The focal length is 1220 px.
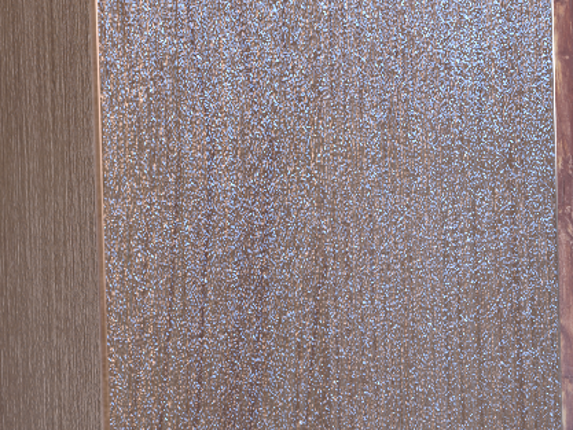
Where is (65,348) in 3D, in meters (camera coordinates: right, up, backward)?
(-0.10, -0.06, -0.55)

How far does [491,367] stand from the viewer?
2.01 ft

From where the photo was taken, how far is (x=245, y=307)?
0.55 meters

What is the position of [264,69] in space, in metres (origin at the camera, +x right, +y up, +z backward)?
(-0.01, 0.07, -0.56)

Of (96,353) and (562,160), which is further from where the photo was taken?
(562,160)

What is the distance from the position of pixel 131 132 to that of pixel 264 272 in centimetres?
9

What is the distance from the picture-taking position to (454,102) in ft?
2.01

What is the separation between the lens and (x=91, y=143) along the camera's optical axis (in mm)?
521

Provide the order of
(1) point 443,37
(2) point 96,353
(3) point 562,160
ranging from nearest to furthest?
(2) point 96,353, (1) point 443,37, (3) point 562,160

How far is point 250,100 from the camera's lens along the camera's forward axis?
55 cm

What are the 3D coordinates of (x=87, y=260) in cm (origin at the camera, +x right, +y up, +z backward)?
(-9, -2, -53)

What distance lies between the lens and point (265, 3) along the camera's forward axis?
1.84ft

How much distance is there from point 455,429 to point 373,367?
58 mm

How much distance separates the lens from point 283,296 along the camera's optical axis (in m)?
0.56

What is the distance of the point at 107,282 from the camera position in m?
0.51

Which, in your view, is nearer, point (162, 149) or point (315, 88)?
point (162, 149)

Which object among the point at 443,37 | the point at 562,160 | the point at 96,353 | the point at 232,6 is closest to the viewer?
the point at 96,353

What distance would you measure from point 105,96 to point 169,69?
0.11 feet

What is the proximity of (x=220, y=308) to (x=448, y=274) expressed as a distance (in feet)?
0.42

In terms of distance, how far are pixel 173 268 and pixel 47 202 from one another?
3.2 inches

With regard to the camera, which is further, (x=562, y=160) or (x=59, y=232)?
(x=562, y=160)

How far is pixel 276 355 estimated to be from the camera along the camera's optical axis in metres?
0.55

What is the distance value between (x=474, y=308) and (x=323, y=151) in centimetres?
12
